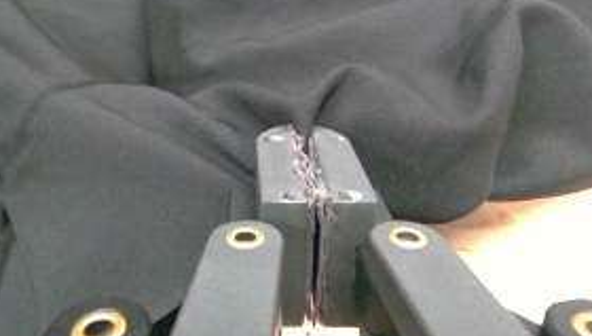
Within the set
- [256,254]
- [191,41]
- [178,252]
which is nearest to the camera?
[256,254]

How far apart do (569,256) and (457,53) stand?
3.27 inches

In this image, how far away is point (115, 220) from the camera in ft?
0.44

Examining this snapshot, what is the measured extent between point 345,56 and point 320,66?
1.1cm

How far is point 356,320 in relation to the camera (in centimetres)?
8.2

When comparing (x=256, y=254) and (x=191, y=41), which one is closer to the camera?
(x=256, y=254)

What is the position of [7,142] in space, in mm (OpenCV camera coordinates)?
(-93, -8, 141)

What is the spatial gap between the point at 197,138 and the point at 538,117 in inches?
4.94

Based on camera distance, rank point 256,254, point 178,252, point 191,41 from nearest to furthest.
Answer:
point 256,254
point 178,252
point 191,41

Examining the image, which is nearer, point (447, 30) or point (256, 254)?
point (256, 254)

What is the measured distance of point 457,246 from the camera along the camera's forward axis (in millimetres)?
180

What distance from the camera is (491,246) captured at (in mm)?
178

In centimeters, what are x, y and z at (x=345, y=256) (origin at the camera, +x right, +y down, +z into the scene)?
(0.8, 1.5, 8.0)

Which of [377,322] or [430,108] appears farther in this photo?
[430,108]

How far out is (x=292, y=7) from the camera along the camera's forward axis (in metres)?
0.21

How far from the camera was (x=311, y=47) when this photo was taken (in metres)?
0.19

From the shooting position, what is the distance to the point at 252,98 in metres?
0.15

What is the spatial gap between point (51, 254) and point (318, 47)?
122 mm

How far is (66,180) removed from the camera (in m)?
0.14

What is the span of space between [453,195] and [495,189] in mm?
28

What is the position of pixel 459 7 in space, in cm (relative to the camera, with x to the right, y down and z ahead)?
(6.1, -6.1, 17.4)

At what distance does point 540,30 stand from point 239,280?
0.516 ft

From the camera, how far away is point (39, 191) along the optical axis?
0.459 ft
